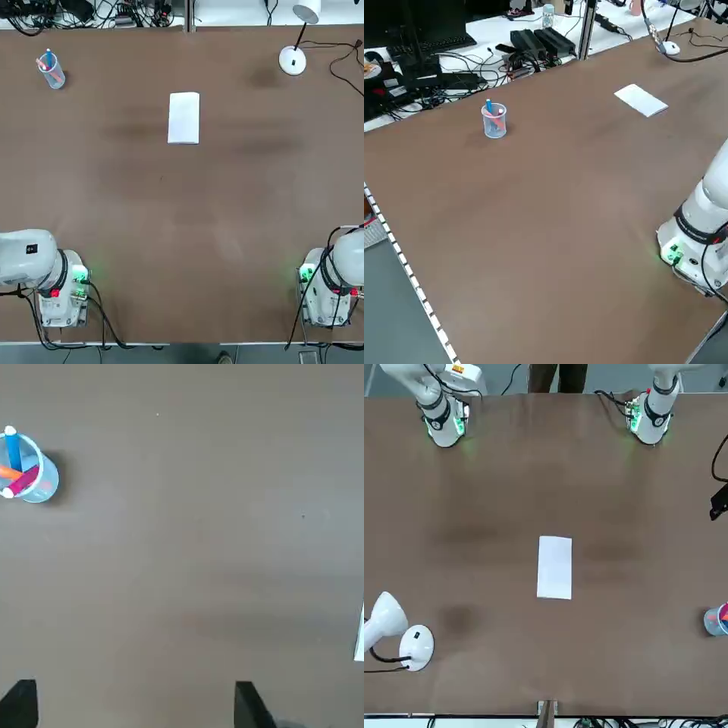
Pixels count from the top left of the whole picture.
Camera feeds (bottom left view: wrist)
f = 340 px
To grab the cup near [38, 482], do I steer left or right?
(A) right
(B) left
B

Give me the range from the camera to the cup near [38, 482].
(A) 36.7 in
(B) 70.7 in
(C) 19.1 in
C

